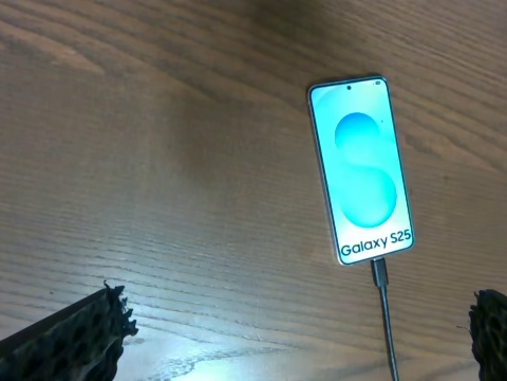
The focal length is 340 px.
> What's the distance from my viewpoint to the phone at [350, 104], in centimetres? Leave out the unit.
27.4
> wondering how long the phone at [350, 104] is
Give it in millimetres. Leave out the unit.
146
